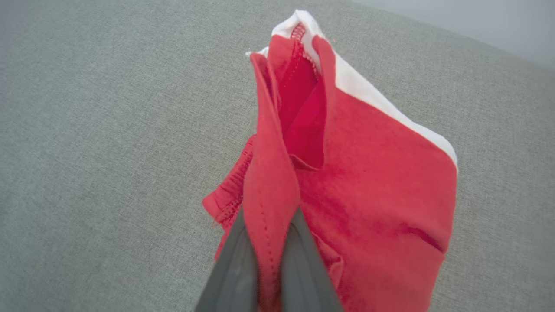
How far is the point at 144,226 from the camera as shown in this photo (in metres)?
0.169

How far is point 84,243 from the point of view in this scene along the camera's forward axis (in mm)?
170

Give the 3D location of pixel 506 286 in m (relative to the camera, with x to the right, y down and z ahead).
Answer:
(0.168, 0.085, 0.147)

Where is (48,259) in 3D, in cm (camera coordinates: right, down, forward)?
(-19.7, 7.6, 17.1)

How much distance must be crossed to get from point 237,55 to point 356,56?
0.119 metres

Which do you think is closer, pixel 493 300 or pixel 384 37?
pixel 493 300

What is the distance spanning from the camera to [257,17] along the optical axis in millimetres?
232

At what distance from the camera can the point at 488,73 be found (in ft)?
0.688

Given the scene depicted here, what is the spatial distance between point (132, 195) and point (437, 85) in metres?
0.297

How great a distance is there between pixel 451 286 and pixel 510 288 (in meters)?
0.046

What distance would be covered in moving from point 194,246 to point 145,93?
0.491 feet

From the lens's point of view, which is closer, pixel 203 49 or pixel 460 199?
pixel 460 199

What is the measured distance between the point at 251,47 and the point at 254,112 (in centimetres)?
7.7

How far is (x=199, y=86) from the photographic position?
0.658 feet

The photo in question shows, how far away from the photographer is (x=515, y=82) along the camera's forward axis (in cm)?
20.6

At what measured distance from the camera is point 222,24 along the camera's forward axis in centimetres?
22.8

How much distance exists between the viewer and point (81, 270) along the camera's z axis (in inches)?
6.57

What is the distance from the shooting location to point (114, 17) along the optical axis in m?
0.237

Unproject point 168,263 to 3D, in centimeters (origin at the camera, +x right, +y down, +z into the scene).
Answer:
(-8.5, 7.1, 16.3)

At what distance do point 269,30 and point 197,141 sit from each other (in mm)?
144

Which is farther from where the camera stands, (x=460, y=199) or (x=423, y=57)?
(x=423, y=57)
